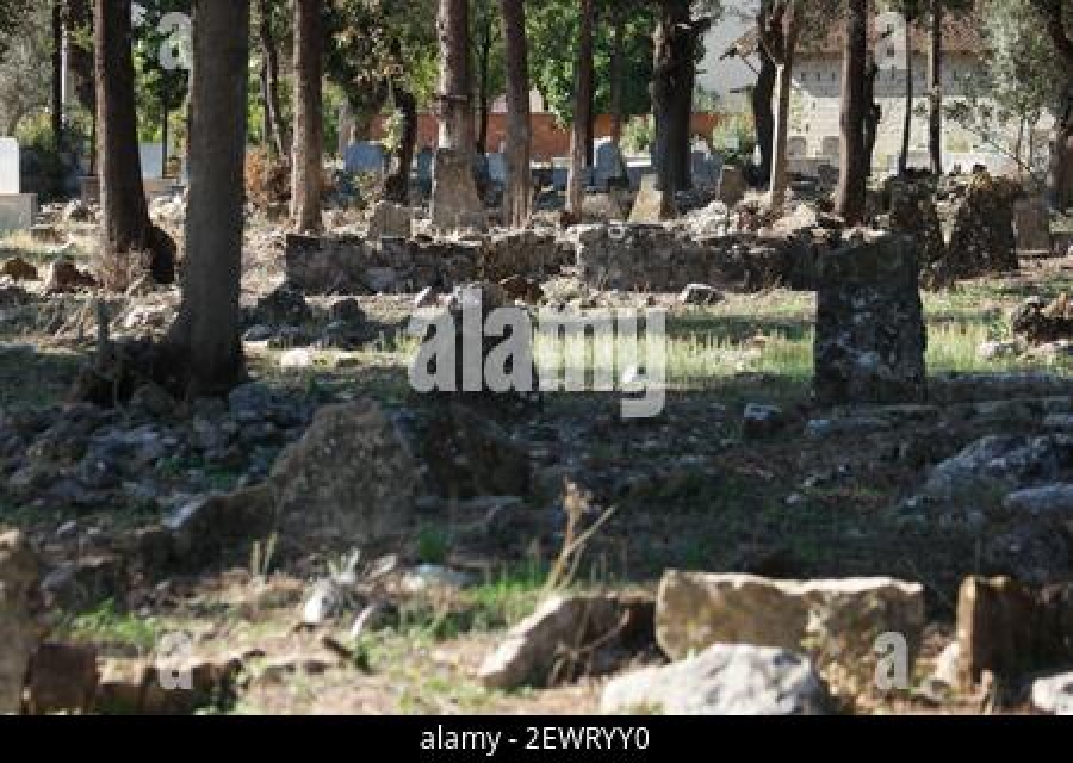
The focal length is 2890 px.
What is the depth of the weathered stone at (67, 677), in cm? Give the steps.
Edges: (27, 677), (98, 677)
True span ~ 22.2 cm
Apparent span = 98 - 27 = 71 px
Distance = focal length * true span / apparent span = 2890 * 22.2 / 71 = 903.6 cm
